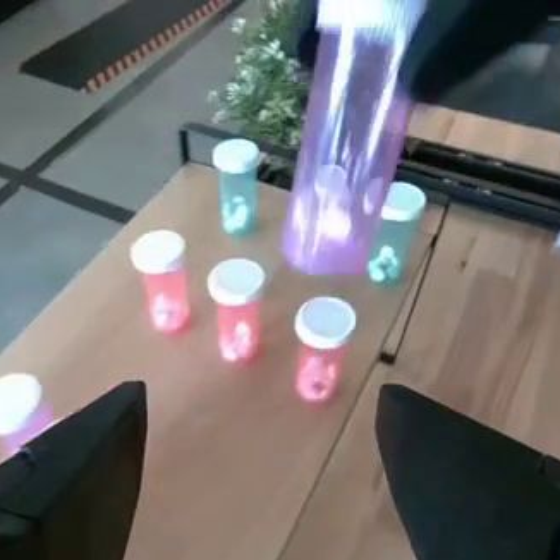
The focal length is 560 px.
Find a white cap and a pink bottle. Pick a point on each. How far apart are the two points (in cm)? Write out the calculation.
White cap: at (327, 315), depth ≈ 26.1 cm
Pink bottle: at (236, 280), depth ≈ 27.9 cm
Offset across the image ≈ 4.5 cm
Depth offset = 27.9 − 26.1 = 1.8 cm
Distance = √(offset across the image² + depth offset²) = √(4.5² + 1.8²) = 4.8 cm
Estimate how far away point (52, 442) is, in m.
0.077
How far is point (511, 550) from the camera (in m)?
0.068
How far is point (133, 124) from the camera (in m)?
2.240
